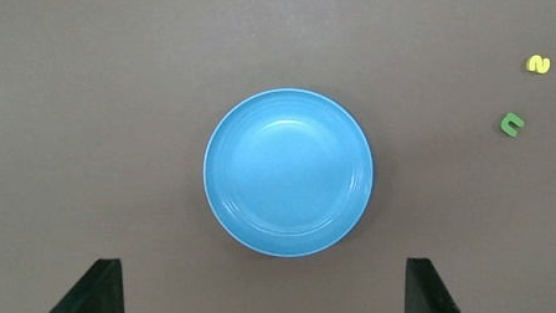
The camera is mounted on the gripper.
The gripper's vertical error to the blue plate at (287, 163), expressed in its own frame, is 6.4 cm down.
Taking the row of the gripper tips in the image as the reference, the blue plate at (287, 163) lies above it.
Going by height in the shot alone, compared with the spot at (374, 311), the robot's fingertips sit higher.
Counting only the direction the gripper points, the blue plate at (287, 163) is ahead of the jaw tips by 40.8 cm.
